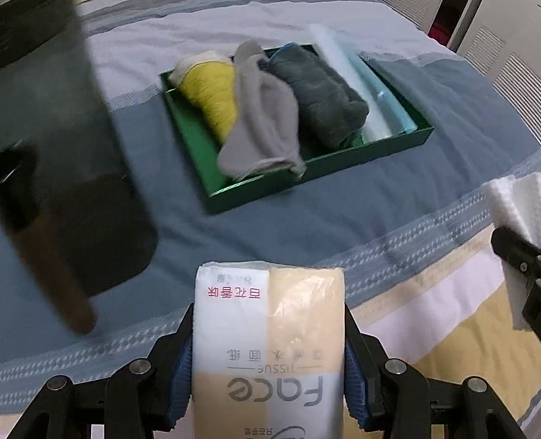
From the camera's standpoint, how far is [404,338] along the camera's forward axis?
0.761ft

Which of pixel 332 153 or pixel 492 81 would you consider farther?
pixel 492 81

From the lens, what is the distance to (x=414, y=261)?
0.890 ft

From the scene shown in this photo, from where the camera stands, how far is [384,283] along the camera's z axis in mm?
257

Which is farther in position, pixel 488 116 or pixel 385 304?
pixel 488 116

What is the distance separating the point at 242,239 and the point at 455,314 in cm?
23.1

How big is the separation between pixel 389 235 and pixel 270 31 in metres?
0.437

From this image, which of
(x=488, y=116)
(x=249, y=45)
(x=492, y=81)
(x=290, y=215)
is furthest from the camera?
(x=492, y=81)

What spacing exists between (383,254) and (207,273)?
22.2 centimetres

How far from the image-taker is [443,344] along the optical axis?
0.232 meters

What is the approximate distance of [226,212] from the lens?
274 mm

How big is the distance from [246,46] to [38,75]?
0.330m

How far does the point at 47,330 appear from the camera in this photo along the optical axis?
0.199 m

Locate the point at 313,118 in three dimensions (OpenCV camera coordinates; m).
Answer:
(0.045, -0.105, 0.291)

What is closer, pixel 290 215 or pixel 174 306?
pixel 174 306

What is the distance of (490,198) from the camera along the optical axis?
5.39 inches

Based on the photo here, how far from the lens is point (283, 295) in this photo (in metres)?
0.093

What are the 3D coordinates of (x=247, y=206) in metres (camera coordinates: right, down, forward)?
(-0.022, -0.012, 0.279)

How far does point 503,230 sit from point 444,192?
219 mm

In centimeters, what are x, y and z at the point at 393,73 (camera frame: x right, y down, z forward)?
(21.4, -26.0, 43.8)

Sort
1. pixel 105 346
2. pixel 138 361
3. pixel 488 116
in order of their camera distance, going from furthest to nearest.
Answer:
1. pixel 488 116
2. pixel 105 346
3. pixel 138 361

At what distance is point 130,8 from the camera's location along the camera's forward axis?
55.8 cm

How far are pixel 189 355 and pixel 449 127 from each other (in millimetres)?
475
